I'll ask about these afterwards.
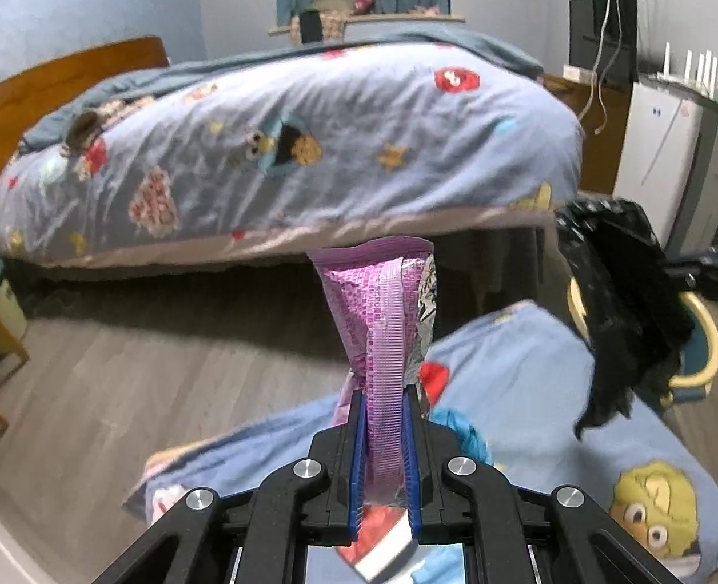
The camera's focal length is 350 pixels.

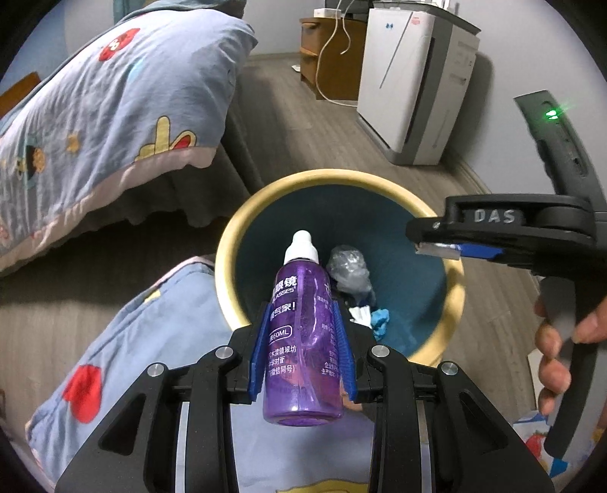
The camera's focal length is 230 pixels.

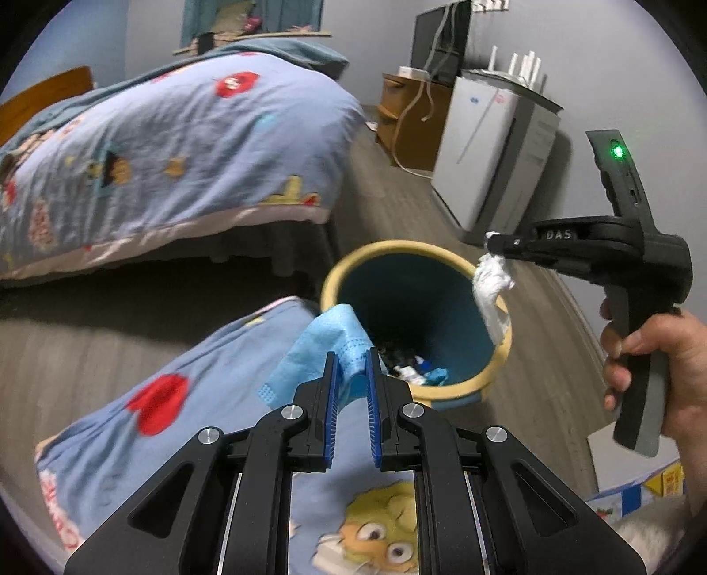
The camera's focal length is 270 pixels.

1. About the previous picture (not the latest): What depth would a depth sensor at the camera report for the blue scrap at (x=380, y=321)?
35.9 cm
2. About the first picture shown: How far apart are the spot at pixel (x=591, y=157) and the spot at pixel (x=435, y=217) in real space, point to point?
121.7 cm
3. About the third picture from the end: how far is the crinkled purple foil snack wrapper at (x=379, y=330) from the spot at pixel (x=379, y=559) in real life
21.6 cm
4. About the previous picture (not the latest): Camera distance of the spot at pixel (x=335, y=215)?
33.4 cm
